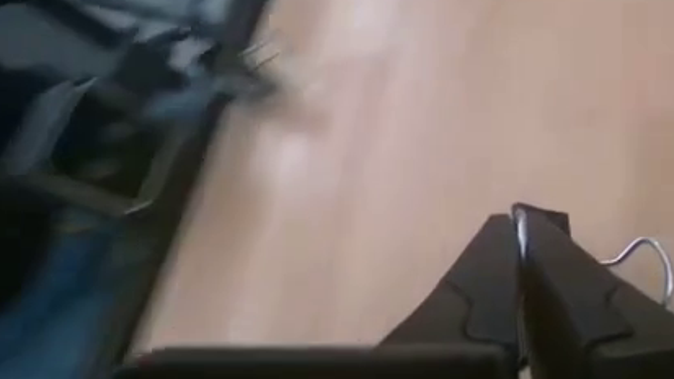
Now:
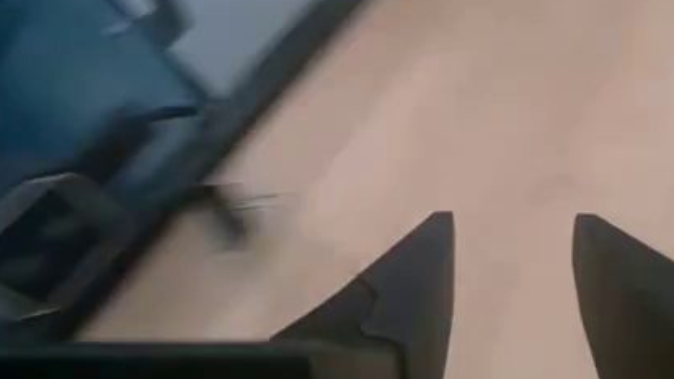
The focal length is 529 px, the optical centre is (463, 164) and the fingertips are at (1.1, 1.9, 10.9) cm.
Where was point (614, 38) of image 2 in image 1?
out of view
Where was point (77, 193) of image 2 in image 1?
[114, 99]
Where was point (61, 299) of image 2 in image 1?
[150, 193]
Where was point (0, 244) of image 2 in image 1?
[68, 148]
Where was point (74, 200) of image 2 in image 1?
[115, 104]
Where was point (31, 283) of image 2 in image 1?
[115, 181]
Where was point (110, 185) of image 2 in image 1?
[144, 91]
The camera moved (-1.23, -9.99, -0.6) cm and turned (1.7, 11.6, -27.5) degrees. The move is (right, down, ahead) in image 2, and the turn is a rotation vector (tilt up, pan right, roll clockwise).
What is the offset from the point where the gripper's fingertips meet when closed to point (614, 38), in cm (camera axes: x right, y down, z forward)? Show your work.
In image 1: out of view, so can't triangulate
Depth ≈ 28.1 cm
Right of the camera = (x - centre x) * depth / focal length = (614 - 463) * 28.1 / 529 = 8.0 cm
Down from the camera = (y - centre y) * depth / focal length = (38 - 164) * 28.1 / 529 = -6.7 cm
Offset = (right, down, depth) - fingertips = (8.0, -6.7, 28.1) - (1.1, 1.9, 10.9) = (6.9, -8.6, 17.2) cm
Between the fingers? no
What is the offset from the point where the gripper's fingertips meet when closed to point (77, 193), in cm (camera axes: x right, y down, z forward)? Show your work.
In image 1: (114, 99)
Lens distortion: small
With the camera's turn undone = (114, 99) rotated by (-1.7, -11.6, 27.5) degrees = (25, -100)
Disparity in y = -100 - 193 = -293 px
Pixels from centre = -100 - 164 = -264 px
Depth = (focal length * move down - pixels from centre * move ahead) / disparity = (529 * (-9.99) - (-264) * (-0.6)) / (-293) = (-5284.71 - 158.4) / (-293) = -5443.11 / (-293) = 18.6 cm
Right of the camera ≈ -13.8 cm
Down from the camera ≈ 1.0 cm
Offset = (right, down, depth) - fingertips = (-13.8, 1.0, 18.6) - (1.1, 1.9, 10.9) = (-14.9, -0.9, 7.7) cm
Between the fingers? no
